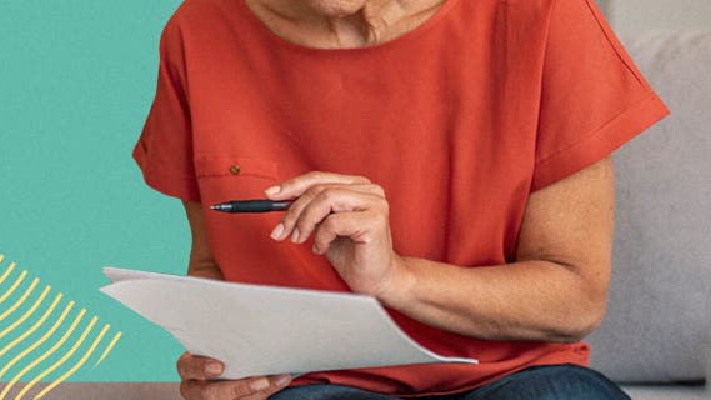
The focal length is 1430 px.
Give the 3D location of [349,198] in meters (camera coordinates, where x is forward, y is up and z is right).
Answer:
(1.10, 0.00, -0.01)

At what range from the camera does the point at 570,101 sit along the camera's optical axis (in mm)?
1303

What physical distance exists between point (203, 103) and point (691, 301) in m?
0.70

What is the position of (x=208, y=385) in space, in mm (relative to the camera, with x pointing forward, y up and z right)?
(1218, -158, -126)

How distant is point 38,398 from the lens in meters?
1.67

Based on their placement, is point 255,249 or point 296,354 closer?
point 296,354

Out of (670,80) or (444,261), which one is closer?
(444,261)

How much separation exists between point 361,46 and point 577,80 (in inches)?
8.1

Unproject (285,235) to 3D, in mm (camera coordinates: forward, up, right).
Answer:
(1076, -27, -53)

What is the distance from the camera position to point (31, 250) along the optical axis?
162 cm

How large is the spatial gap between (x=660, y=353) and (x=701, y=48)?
1.27 feet

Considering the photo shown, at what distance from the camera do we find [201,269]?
4.70 feet

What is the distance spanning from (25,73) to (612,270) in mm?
766

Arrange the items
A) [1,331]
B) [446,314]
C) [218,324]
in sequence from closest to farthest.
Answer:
[218,324] → [446,314] → [1,331]

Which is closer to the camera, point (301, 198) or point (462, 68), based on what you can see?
point (301, 198)

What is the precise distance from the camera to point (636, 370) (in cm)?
183

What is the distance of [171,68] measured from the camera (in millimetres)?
1452

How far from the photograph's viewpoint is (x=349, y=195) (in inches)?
43.2

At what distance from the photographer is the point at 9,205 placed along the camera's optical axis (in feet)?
5.27

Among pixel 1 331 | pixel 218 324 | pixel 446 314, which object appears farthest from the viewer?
pixel 1 331

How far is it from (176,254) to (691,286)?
62 cm

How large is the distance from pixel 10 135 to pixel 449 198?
0.56m

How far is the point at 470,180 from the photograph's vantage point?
1326 millimetres
